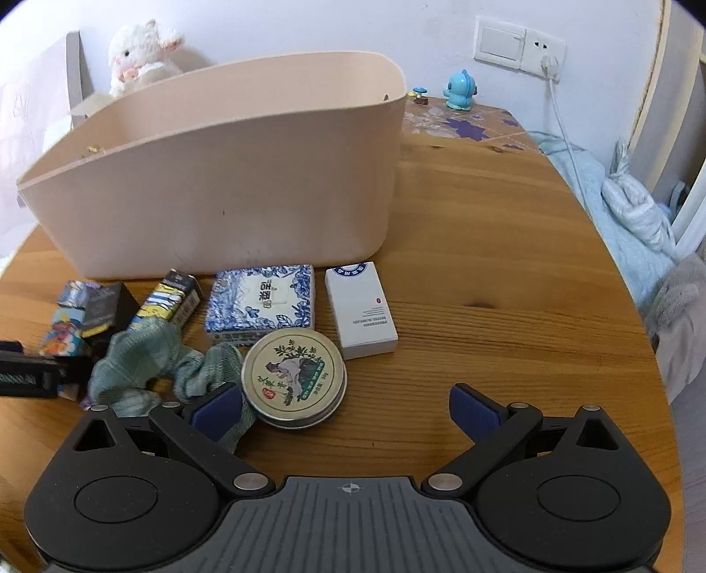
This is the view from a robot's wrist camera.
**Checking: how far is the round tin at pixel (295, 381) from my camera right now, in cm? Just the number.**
15.6

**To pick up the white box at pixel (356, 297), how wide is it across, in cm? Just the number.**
3.1

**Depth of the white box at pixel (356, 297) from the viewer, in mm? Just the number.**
194

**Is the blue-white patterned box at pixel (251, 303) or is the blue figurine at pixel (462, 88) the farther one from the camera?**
blue figurine

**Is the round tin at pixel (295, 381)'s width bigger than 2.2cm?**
yes

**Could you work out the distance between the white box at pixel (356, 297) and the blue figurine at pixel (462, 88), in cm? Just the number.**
43.6

